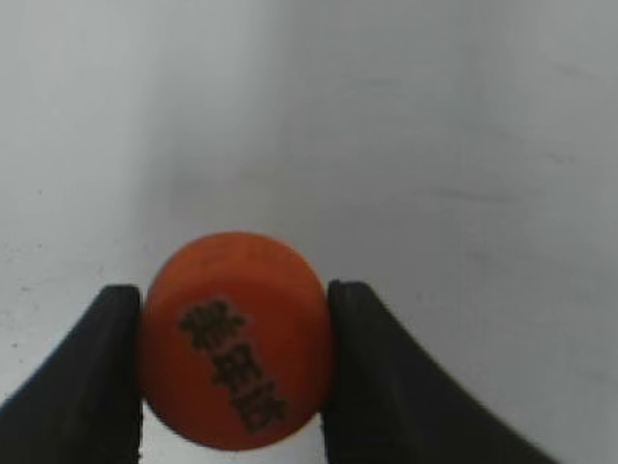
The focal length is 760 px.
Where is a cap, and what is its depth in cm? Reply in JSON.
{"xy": [236, 339], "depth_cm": 10.9}
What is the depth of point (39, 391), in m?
0.086
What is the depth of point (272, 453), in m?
0.153
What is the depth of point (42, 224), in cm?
15.3
